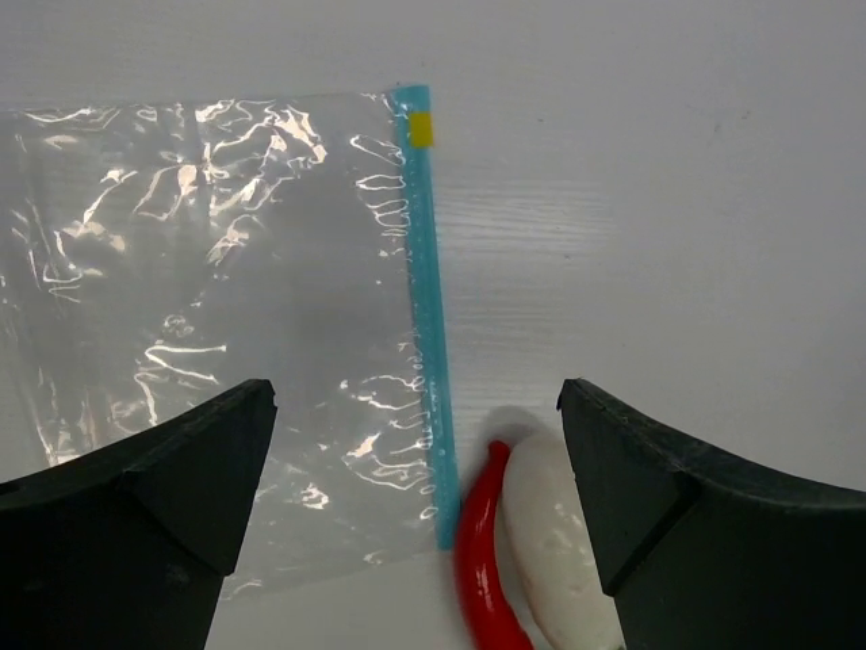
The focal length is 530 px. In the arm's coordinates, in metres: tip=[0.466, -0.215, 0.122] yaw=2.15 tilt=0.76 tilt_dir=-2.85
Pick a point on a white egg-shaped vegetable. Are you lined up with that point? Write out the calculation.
White egg-shaped vegetable: at (548, 538)
Going straight down, the gripper lands at: (368, 334)
Error right in the image ≈ 0.075 m
Error up in the image ≈ -0.094 m
Image right, in the arm's axes = (cos(yaw), sin(yaw)) = (cos(2.15), sin(2.15)) = (-0.547, 0.837)
Image up, in the arm's axes = (-sin(yaw), cos(yaw)) = (-0.837, -0.547)
Move = error right · image right + error up · image up = 0.075 · (-0.547, 0.837) + (-0.094) · (-0.837, -0.547) = (0.038, 0.114) m
Target = tip + move = (0.466, -0.215) + (0.038, 0.114) = (0.504, -0.101) m
Distance to move = √(0.038² + 0.114²) = 0.120 m
Lined up (within 0.02 m)? 0.120 ≥ 0.02, so no
